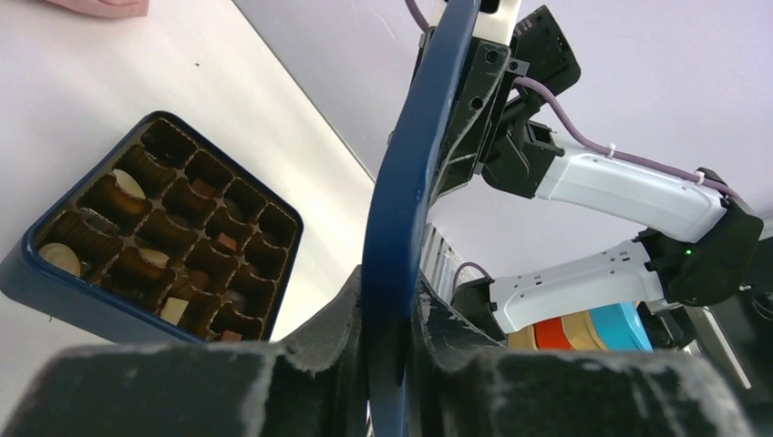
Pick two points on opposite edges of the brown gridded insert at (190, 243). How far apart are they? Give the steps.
Real size: about 17.8 cm
Endpoints: (92, 177), (277, 303)
Size in the image = sqrt((277 - 92)^2 + (303 - 177)^2) = 224 px
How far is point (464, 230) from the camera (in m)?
0.860
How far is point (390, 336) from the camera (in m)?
0.086
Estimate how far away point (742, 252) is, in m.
0.390
